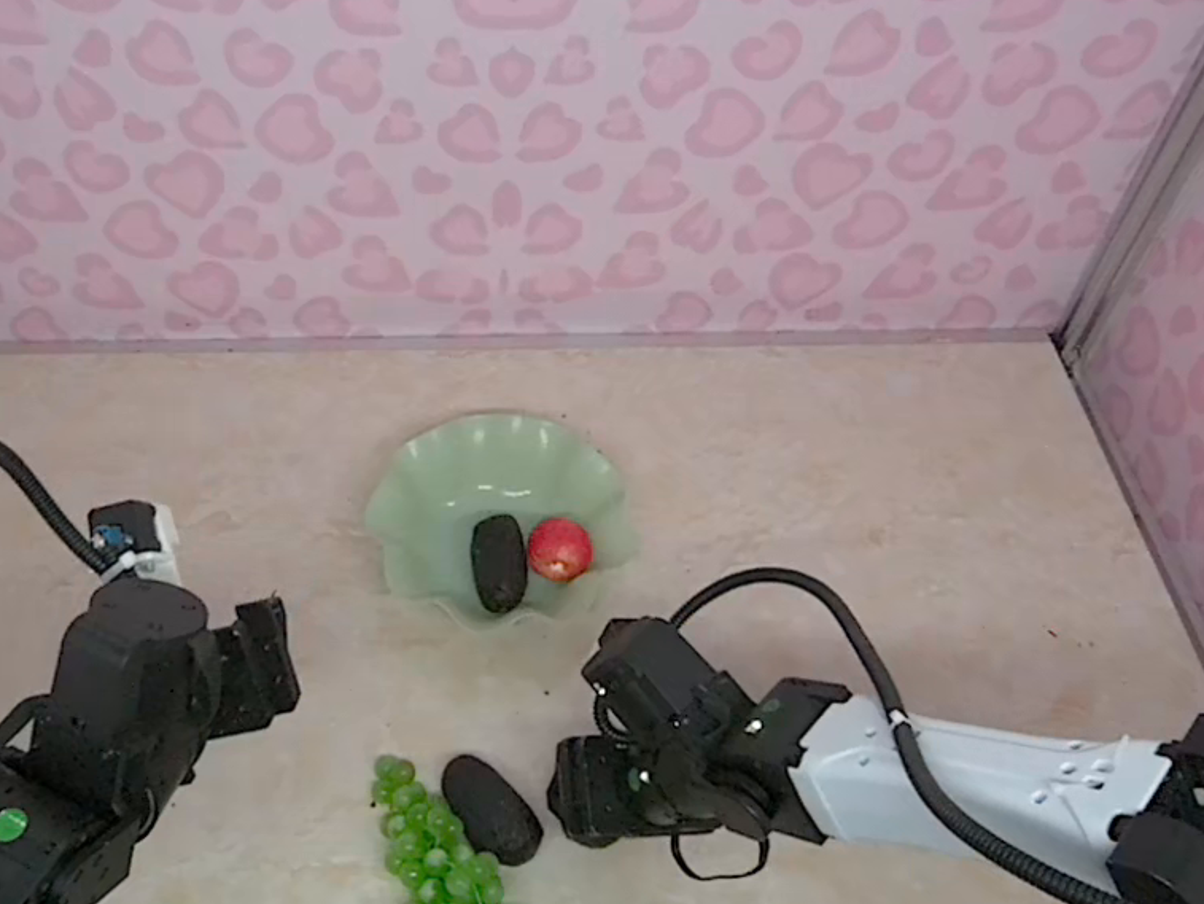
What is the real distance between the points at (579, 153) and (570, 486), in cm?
30.8
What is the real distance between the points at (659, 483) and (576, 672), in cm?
22.0
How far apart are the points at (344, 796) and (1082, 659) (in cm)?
62.5
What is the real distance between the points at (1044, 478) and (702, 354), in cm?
34.2
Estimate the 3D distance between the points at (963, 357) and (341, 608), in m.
0.687
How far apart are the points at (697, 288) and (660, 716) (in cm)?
61.3
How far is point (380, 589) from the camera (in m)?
0.997
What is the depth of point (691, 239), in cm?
117.7
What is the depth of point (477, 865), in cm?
83.1
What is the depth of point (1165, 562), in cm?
110.8
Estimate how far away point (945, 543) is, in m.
1.078
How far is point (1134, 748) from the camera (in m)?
0.511
